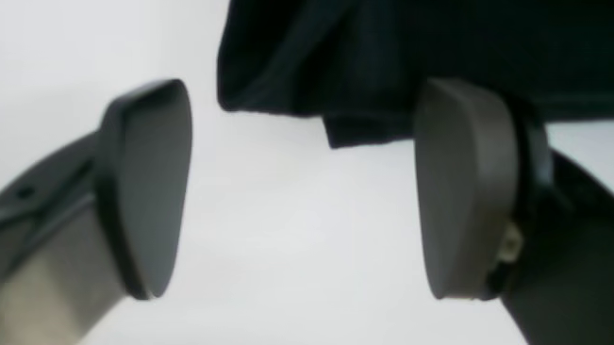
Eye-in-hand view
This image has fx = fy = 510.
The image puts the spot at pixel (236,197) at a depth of 17.6 cm.
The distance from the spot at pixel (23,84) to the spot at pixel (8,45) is 1.4 cm.
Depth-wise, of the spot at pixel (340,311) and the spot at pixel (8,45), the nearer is the spot at pixel (8,45).
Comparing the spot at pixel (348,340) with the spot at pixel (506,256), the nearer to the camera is the spot at pixel (506,256).
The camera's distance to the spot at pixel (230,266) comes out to 19.8 cm.
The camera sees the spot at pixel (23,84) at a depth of 17.3 cm.
